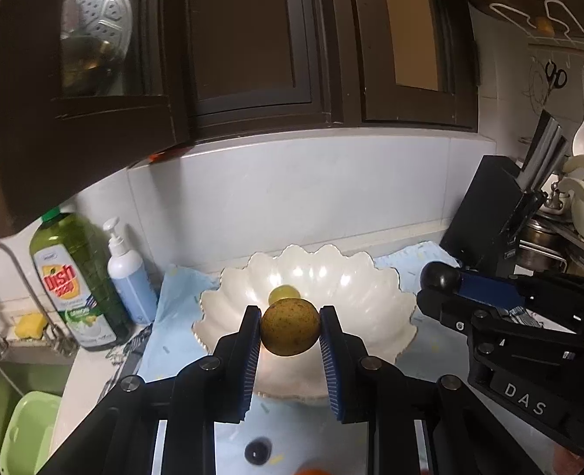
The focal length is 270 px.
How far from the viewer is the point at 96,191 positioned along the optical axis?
33.4 cm

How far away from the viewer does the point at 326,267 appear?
43.4 centimetres

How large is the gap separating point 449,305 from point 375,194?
36.5 centimetres

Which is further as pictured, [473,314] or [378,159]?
[378,159]

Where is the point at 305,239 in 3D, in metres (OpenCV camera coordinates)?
(0.023, 0.004, 0.469)

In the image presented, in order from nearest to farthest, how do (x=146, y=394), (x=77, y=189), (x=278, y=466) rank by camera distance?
(x=146, y=394), (x=77, y=189), (x=278, y=466)

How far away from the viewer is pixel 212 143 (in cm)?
39.0

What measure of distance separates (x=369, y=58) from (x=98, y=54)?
1.484 feet

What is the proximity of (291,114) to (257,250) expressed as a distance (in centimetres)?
28.0

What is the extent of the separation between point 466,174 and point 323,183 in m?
0.353

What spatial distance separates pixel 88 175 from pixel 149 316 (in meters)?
0.287

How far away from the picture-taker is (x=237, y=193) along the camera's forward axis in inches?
15.82

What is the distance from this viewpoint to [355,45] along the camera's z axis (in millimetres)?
393

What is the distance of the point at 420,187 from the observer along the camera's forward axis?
0.481 metres

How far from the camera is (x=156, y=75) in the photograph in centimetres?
26.8

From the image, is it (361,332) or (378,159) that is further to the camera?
(378,159)

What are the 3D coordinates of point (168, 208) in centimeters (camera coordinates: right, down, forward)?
(-19.1, -4.6, 38.2)

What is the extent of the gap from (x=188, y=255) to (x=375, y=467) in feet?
1.412

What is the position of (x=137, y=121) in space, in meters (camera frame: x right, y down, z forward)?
(-0.163, -0.124, 0.229)

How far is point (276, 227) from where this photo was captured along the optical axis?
1.459ft

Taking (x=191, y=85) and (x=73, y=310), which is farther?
(x=191, y=85)

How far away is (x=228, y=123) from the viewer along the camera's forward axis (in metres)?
0.473

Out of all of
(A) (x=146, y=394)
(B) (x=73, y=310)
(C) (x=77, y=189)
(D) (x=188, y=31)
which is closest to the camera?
(A) (x=146, y=394)
